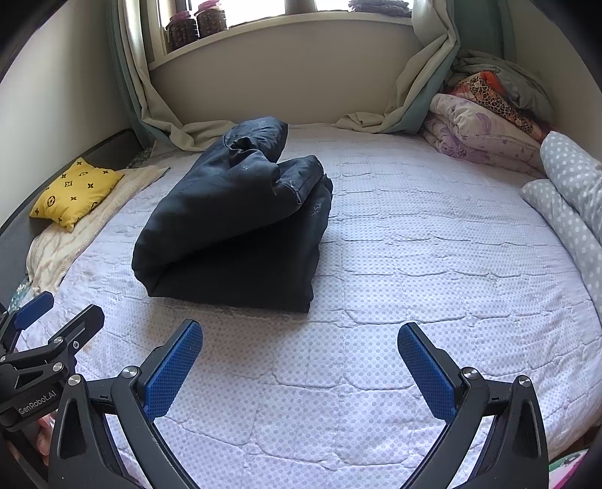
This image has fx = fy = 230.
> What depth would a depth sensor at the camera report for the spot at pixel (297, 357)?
0.216 m
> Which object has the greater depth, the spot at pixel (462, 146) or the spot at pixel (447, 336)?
the spot at pixel (462, 146)
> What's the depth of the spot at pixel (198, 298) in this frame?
0.268 m
